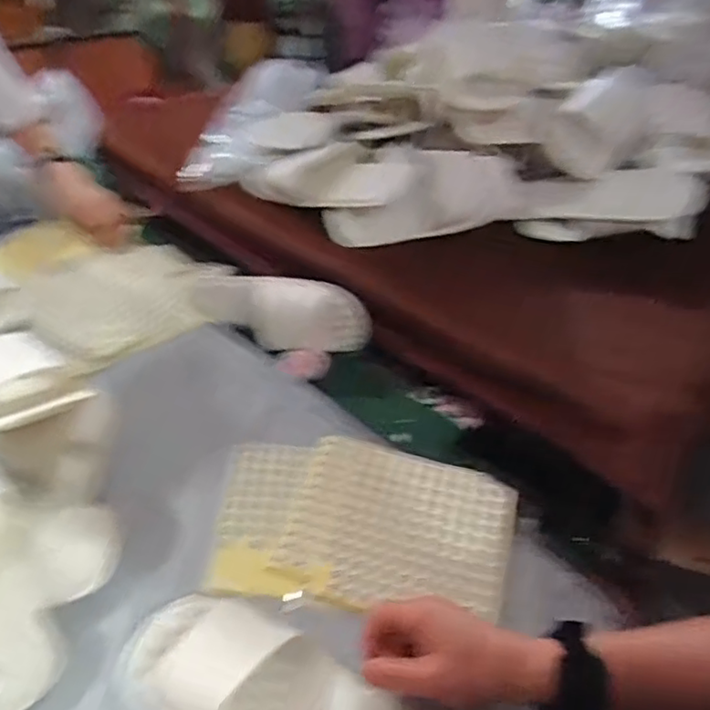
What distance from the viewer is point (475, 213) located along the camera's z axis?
83.9 cm

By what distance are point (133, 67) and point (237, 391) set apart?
0.956 m

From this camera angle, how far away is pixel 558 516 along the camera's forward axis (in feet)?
1.970

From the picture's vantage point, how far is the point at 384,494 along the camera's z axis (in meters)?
0.618

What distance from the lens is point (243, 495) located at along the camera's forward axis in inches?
24.57

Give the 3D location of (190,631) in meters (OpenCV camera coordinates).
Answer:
(-0.129, 0.216, 0.498)

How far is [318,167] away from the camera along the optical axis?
0.864 m

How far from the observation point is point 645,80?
91.6cm

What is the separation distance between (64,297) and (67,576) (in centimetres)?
46.5

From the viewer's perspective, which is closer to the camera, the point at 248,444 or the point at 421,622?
the point at 421,622

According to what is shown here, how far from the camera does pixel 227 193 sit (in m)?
0.889

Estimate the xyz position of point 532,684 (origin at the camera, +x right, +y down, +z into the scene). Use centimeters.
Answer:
(12.1, 22.5, 43.7)

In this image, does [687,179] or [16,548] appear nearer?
[16,548]

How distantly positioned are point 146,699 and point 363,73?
0.948 meters

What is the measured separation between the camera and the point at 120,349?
77.8 cm

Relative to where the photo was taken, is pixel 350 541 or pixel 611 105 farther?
pixel 611 105

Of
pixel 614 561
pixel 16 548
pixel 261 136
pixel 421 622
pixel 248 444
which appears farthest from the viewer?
pixel 261 136

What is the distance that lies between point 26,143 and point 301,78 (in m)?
0.484

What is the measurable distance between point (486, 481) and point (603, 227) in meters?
0.383

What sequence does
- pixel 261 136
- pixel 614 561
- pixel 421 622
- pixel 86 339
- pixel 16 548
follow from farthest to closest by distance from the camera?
pixel 261 136 → pixel 86 339 → pixel 614 561 → pixel 16 548 → pixel 421 622

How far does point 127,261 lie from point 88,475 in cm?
40.2

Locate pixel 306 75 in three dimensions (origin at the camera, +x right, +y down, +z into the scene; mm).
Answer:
(-87, -500, 1142)

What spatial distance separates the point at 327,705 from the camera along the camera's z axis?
46.3 centimetres
